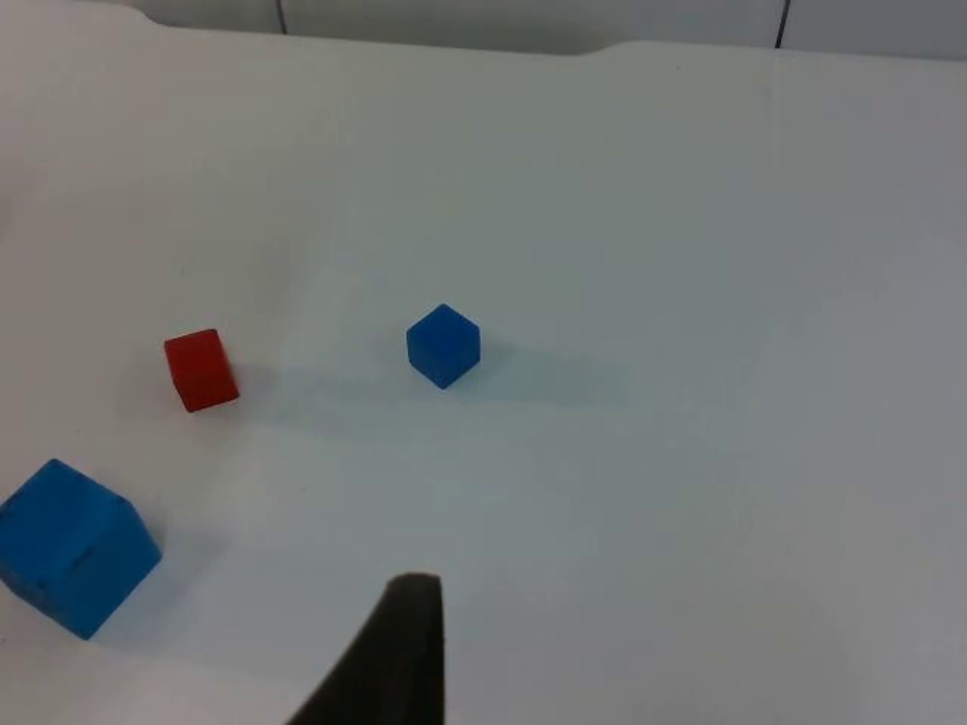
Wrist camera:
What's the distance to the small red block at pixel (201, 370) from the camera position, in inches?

Looks like 18.9in.

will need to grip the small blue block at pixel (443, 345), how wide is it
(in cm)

Around 4.1cm across.

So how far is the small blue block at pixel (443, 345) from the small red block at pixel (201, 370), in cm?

Estimated: 12.6cm.

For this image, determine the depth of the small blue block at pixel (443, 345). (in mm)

It's about 487mm away.

